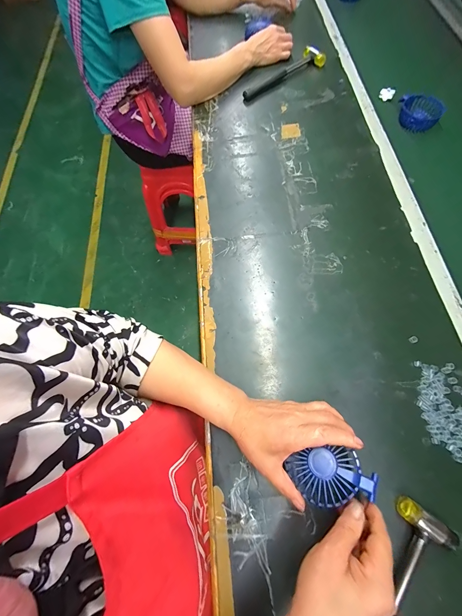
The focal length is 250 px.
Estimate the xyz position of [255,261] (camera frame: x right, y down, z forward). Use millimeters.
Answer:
(45, -87, 472)

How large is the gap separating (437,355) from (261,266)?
1.005 ft

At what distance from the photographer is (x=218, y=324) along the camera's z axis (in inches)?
17.12

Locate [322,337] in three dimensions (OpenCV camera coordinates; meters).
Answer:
(0.149, 0.048, 0.413)

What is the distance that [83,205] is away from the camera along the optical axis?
1429mm

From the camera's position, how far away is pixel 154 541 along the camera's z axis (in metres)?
0.23

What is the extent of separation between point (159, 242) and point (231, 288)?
3.069 feet

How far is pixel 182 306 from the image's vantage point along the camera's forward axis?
120.6 centimetres

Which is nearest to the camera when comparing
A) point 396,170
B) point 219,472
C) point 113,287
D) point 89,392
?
point 89,392

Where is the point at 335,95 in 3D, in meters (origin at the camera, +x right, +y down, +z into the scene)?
(0.249, -0.506, 0.602)

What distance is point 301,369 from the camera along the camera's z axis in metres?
0.40

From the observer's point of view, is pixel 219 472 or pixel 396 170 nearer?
pixel 219 472

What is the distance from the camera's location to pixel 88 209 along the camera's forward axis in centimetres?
142.8

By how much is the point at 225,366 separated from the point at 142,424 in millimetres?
154

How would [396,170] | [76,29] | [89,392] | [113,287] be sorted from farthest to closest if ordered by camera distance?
1. [113,287]
2. [76,29]
3. [396,170]
4. [89,392]

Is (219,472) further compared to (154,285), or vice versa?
(154,285)

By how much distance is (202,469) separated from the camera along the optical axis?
364 mm

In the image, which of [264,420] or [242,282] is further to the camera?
[242,282]

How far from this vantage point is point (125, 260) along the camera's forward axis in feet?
4.25

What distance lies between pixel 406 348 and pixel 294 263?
0.22m

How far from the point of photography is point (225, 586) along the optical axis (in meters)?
0.31

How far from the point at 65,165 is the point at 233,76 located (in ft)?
4.39

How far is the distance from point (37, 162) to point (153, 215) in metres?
1.00
